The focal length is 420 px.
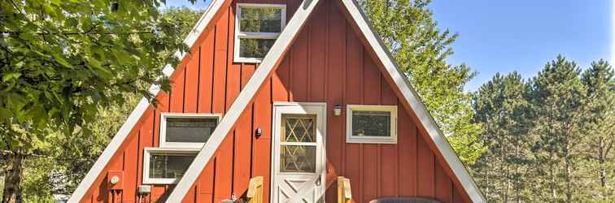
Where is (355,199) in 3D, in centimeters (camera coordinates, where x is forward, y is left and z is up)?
(566, -64, -131)

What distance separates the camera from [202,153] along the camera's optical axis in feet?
17.3

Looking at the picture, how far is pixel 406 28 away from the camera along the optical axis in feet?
47.1

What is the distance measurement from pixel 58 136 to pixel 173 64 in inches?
388

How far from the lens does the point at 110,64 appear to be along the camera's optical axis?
3098 mm

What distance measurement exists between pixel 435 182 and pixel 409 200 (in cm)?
47

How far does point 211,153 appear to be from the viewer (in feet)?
17.5

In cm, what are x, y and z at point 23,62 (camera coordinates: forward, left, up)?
(271, 182, 25)

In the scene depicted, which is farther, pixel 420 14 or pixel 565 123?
pixel 565 123

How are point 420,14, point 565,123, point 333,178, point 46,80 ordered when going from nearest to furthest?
point 46,80 → point 333,178 → point 420,14 → point 565,123

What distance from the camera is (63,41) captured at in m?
2.96

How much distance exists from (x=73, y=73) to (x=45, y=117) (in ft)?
1.12

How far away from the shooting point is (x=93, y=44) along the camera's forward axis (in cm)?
305

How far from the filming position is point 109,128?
13227 millimetres

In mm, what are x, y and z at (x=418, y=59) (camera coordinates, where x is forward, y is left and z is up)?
(14289, -3752, 1415)

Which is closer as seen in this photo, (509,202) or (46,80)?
(46,80)

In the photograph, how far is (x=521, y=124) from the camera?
112 feet

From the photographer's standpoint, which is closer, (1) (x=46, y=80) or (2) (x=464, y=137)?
(1) (x=46, y=80)

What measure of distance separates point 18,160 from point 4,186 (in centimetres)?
95

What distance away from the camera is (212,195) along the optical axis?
559 cm

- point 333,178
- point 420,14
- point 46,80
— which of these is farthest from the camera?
point 420,14

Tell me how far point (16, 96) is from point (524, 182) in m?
34.4

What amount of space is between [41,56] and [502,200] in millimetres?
37012
